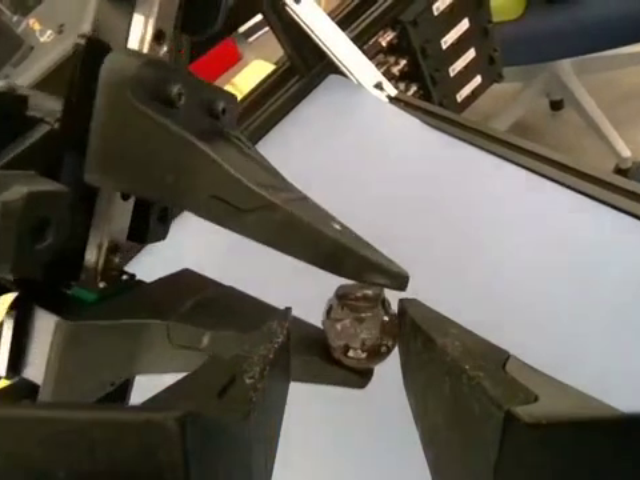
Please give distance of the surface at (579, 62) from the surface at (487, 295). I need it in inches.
42.8
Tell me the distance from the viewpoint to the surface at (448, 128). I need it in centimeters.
35.4
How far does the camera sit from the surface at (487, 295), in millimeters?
266
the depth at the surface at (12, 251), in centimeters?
9.3
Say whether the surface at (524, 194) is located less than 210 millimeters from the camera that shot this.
nope
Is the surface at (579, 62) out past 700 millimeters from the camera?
yep
